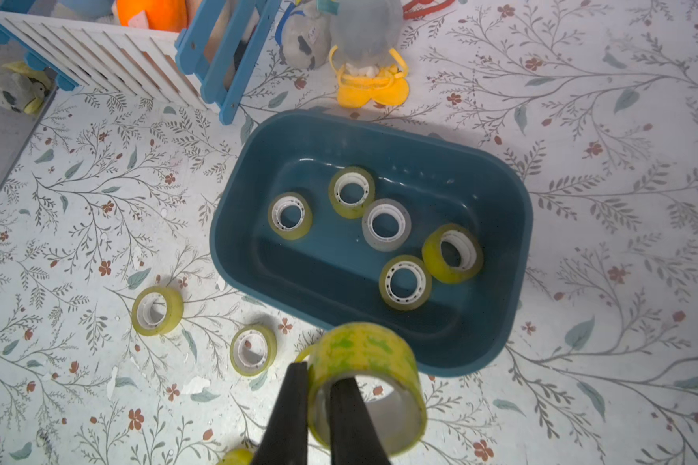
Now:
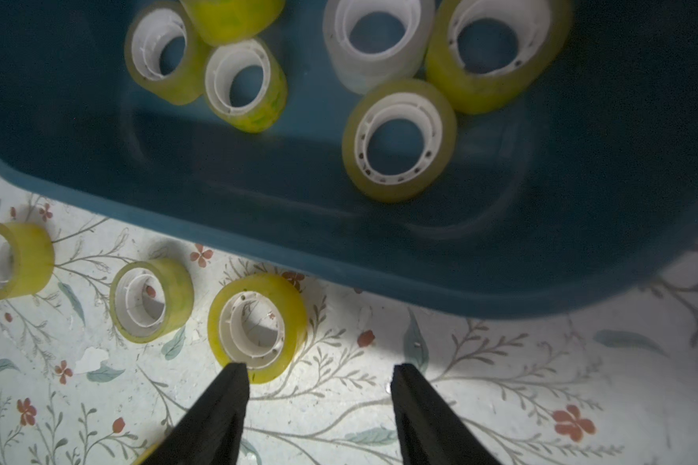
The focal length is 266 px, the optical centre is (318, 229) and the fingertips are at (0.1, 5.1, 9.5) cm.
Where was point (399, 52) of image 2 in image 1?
[397, 239]
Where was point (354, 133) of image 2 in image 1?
[386, 274]
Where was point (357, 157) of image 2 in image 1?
[386, 286]
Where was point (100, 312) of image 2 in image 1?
[209, 353]
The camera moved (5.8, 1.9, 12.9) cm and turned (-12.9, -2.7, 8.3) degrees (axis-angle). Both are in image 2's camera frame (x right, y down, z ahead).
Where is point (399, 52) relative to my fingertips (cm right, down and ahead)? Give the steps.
Same point in image 1: (397, 239)
Lens distortion: small, but non-square pixels can throw off triangulation
Estimated depth: about 11.1 cm
Right of the camera: about 3.4 cm
Down from the camera: about -6.9 cm
Offset = (right, down, depth) - fingertips = (3.4, -6.9, 11.1) - (0.1, 5.1, 9.5) = (3.3, -12.0, 1.6) cm
Between the fingers? no
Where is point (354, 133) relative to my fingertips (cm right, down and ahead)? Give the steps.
Same point in image 1: (386, 274)
Lens distortion: small, but non-square pixels can throw off triangulation
Estimated depth: about 11.6 cm
Right of the camera: about 1.6 cm
Down from the camera: about -3.9 cm
Offset = (right, down, depth) - fingertips = (1.6, -3.9, 11.6) - (0.1, 5.1, 9.5) = (1.5, -9.0, 2.1) cm
Between the fingers? no
